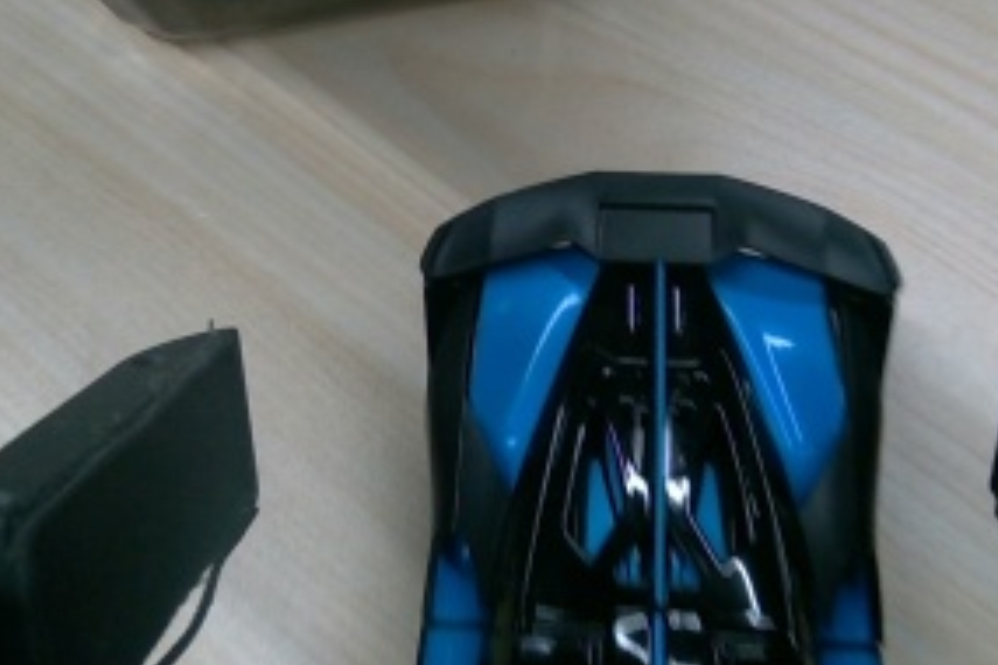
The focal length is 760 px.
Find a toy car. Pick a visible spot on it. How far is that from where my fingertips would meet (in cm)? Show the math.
Where the fingertips would meet: pixel (612, 344), depth ~ 11.2 cm
Toy car: pixel (660, 309), depth ~ 9.5 cm
Ahead = object depth - fingertip depth = 9.5 - 11.2 = -1.7 cm
Right of the fingertips ~ 0.5 cm
Down from the fingertips ~ -0.5 cm
Total distance = sqrt(ahead**2 + right**2 + down**2) = sqrt((-1.7)**2 + 0.5**2 + (-0.5)**2) = 1.8 cm
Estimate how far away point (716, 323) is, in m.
0.10
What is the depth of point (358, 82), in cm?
16.2
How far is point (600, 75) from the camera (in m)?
0.16
